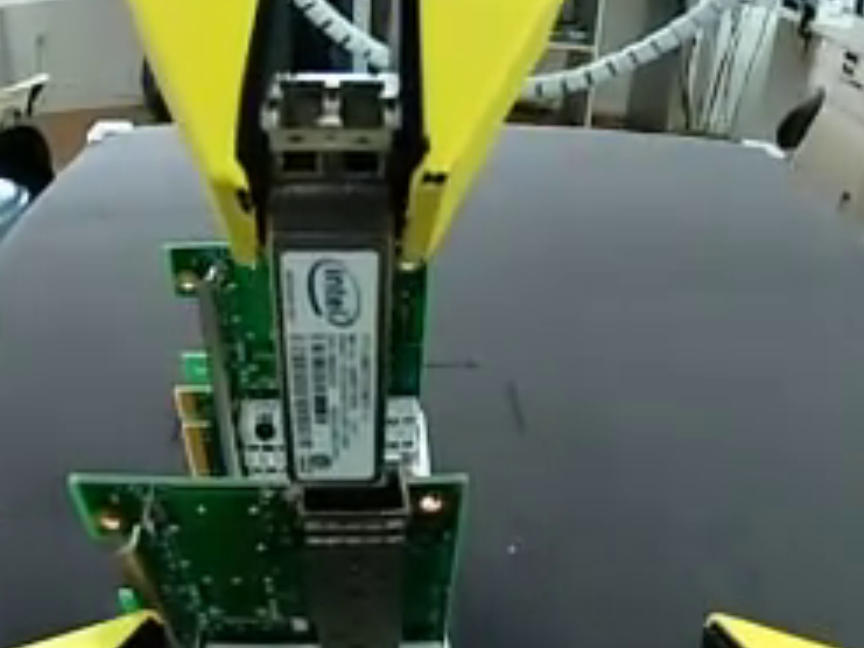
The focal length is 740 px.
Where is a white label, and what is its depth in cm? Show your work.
Pixel: (330, 288)
Opposite edges: (328, 253), (328, 478)
Span in pixels = 478 - 253 = 225 px
Physical span: about 3.2 cm
Distance from the camera = focal length * physical span / span in pixels = 740 * 3.2 / 225 = 10.5 cm
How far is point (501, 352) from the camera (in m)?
0.40
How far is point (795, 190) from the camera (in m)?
0.61
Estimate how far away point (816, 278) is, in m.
0.49
